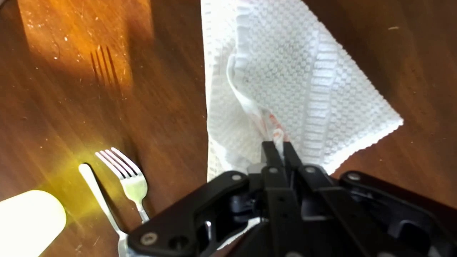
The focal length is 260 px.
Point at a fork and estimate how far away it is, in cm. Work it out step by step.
Pixel: (132, 179)
Endpoints: (122, 186), (142, 172)
Size in pixels = sqrt((142 - 122)**2 + (186 - 172)**2) = 24 px
True size ~ 2.6 cm
Distance = focal length * true size / size in pixels = 260 * 2.6 / 24 = 28.2 cm
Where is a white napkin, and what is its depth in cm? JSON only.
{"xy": [278, 63], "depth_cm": 18.9}
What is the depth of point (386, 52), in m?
0.20
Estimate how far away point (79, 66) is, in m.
0.24
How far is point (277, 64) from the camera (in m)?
0.19
